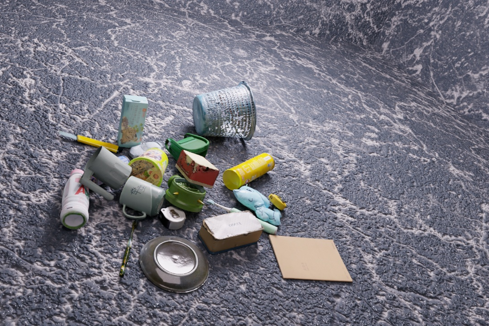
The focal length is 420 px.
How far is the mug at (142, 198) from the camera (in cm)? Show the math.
Opposite edges: (122, 188), (162, 205)
Real size ≈ 11.9 cm
Size in the image = √((162 − 122)² + (205 − 188)²) = 43 px
Distance = focal length × real size / size in the image = 420 × 11.9 / 43 = 116.2 cm
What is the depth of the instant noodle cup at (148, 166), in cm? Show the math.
Opposite edges: (128, 163), (163, 177)
Real size ≈ 11.2 cm
Size in the image = √((163 − 128)² + (177 − 163)²) = 38 px
Distance = focal length × real size / size in the image = 420 × 11.2 / 38 = 123.8 cm
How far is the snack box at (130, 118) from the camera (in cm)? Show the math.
Opposite edges: (136, 95), (129, 147)
Real size ≈ 17.1 cm
Size in the image = √((136 − 129)² + (147 − 95)²) = 52 px
Distance = focal length × real size / size in the image = 420 × 17.1 / 52 = 138.1 cm
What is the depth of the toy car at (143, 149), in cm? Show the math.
Opposite edges: (129, 153), (159, 143)
Real size ≈ 10.6 cm
Size in the image = √((159 − 129)² + (153 − 143)²) = 32 px
Distance = focal length × real size / size in the image = 420 × 10.6 / 32 = 139.1 cm
